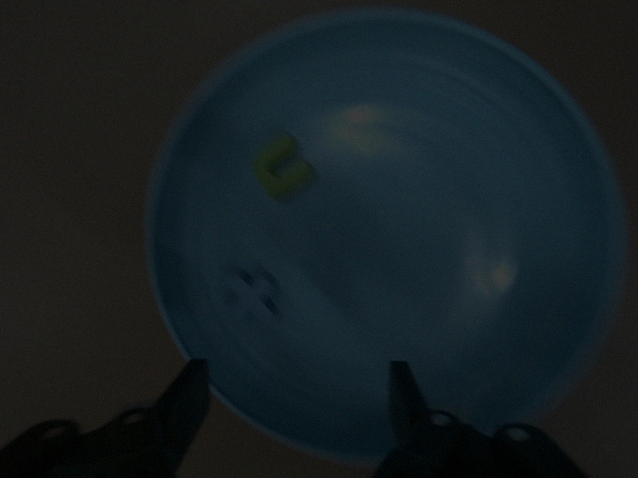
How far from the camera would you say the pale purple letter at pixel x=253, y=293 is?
196 mm
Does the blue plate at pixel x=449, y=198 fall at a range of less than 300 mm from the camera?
Yes
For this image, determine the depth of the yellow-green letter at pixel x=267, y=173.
177 mm
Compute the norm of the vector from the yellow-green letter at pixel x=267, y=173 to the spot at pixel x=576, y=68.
137 mm
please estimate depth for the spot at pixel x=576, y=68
158 mm
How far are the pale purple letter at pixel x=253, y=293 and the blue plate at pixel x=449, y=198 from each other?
105 mm
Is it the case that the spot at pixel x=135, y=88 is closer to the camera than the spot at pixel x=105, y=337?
Yes
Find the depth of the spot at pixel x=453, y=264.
180 mm
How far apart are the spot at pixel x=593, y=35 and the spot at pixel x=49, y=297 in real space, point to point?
301 mm
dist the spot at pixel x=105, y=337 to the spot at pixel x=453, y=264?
199 mm
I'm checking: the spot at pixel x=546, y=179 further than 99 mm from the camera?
Yes
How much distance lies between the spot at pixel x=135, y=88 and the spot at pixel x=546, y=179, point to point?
192 mm
